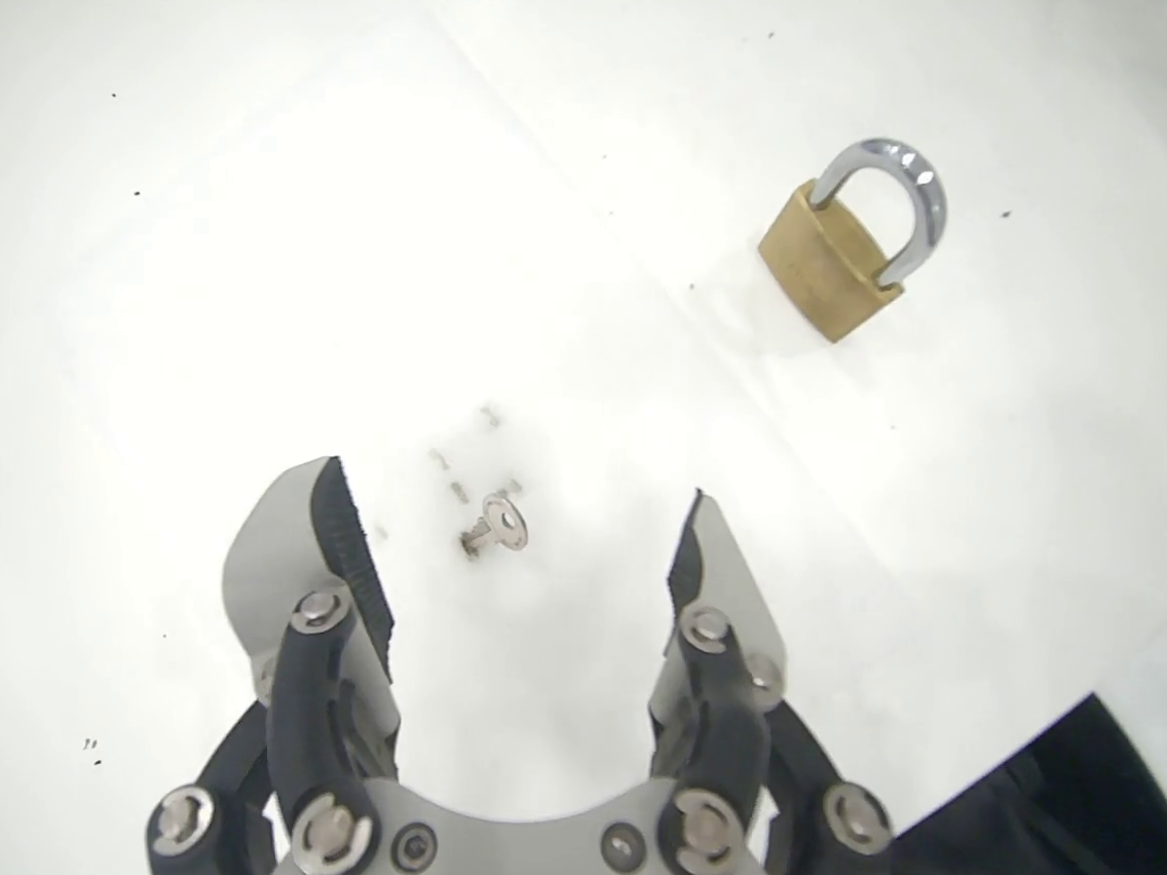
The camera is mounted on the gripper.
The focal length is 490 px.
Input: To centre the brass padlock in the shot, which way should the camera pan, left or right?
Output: right
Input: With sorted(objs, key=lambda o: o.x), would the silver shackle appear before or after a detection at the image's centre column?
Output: after
